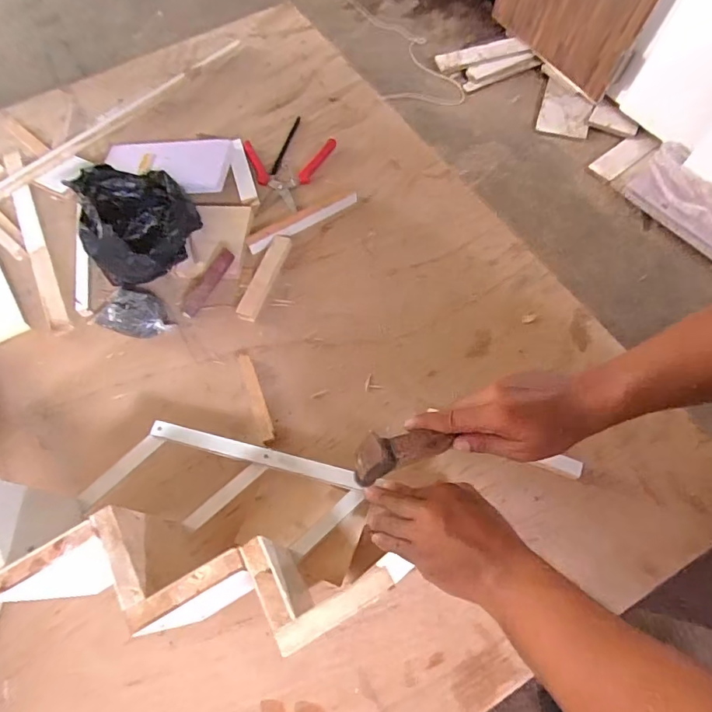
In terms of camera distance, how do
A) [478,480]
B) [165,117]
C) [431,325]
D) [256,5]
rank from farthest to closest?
[256,5]
[165,117]
[431,325]
[478,480]

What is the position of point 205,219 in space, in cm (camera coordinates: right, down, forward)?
(-22.5, -20.4, 71.5)

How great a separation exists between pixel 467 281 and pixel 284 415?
1.023ft

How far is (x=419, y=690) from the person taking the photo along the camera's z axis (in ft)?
1.535

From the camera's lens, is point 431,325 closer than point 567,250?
Yes

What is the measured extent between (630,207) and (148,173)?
1.448 metres

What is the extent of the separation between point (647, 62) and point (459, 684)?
1905 millimetres

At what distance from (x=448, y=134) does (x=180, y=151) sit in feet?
4.580

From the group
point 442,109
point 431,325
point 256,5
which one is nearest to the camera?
point 431,325

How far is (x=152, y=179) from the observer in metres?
0.727

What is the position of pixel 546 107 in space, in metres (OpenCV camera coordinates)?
(0.702, -0.914, 1.758)

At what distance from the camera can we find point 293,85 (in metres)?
0.864

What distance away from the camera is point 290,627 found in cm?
34.1

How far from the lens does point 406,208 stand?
731 mm

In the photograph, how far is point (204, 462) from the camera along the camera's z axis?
567 millimetres

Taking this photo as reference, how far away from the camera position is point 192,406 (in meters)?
0.620

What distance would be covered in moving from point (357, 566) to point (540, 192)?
1.542 metres

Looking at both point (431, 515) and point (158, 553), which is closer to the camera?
point (431, 515)

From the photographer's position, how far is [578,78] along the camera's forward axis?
6.023 ft

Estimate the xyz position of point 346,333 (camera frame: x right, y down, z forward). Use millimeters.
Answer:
(-13, -31, 647)

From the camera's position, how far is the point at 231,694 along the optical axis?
0.473 metres

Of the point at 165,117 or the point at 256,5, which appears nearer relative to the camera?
the point at 165,117

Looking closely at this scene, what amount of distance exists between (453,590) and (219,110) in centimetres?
81.8
